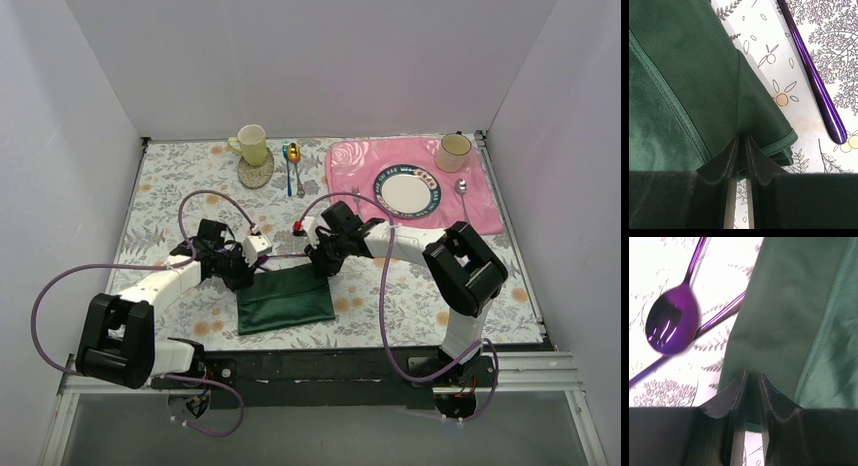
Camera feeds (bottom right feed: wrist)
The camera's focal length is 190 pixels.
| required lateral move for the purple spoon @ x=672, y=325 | Left. |
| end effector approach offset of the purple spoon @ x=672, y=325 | 0.9 inches. |
